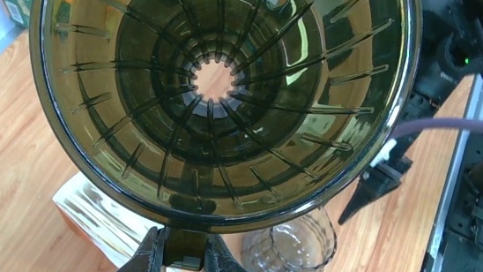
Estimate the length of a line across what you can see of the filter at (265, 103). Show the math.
Actual size ≈ 9.7 cm
Edges: (42, 103), (401, 103)
Size in the image = 401 − 42 = 359 px
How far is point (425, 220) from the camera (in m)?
0.550
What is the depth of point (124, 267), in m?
0.102
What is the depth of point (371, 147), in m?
0.104
